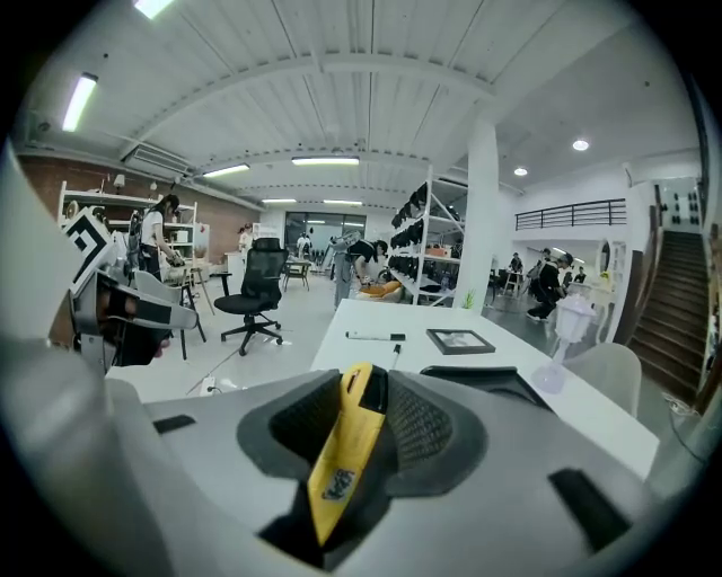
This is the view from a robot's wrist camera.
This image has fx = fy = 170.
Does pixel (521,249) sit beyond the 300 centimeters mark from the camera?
Yes
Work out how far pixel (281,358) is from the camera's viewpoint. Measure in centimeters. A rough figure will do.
About 145 centimeters.
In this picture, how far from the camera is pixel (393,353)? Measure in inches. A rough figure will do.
14 inches, roughly.
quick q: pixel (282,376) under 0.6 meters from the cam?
No
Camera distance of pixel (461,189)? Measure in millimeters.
1717 millimeters or so.
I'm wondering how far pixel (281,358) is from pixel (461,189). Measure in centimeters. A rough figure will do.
It's about 270 centimeters.
